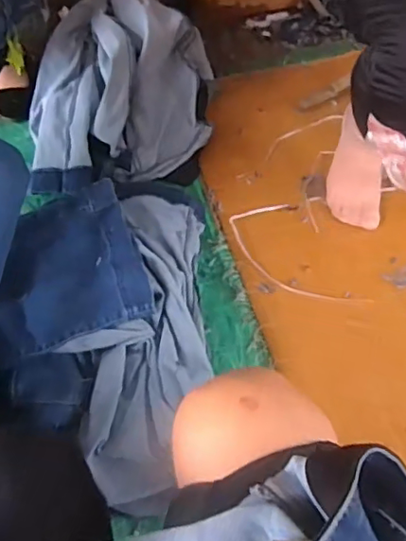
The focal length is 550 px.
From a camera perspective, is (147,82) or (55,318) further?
(147,82)

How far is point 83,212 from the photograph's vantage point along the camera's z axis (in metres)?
0.80

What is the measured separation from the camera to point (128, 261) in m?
0.74

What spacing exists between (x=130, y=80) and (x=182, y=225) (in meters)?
0.29

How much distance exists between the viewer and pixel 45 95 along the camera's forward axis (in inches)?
42.52

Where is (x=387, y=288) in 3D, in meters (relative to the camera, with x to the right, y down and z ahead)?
(0.287, 0.028, 0.867)

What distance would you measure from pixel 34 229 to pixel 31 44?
76.7cm

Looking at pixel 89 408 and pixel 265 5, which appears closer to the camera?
pixel 89 408

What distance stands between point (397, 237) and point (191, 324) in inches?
15.82

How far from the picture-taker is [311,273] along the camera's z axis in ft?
2.94

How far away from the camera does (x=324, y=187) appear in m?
0.98

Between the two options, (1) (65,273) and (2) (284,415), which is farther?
(1) (65,273)

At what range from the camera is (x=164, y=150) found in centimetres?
100.8

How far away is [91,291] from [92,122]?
407mm

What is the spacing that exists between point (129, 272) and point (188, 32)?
21.45 inches

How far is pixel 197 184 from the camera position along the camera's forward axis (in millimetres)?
1012

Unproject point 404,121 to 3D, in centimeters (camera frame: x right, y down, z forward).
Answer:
(22.7, -16.7, 61.4)

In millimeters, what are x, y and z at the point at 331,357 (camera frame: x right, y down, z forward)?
(183, 124, 797)

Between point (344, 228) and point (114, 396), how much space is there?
0.48 metres

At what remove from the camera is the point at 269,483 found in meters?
0.31

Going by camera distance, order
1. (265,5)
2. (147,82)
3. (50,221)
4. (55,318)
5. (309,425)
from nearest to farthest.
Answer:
1. (309,425)
2. (55,318)
3. (50,221)
4. (147,82)
5. (265,5)

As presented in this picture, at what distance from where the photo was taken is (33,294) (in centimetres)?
71.4

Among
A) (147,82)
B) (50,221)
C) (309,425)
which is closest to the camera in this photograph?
(309,425)
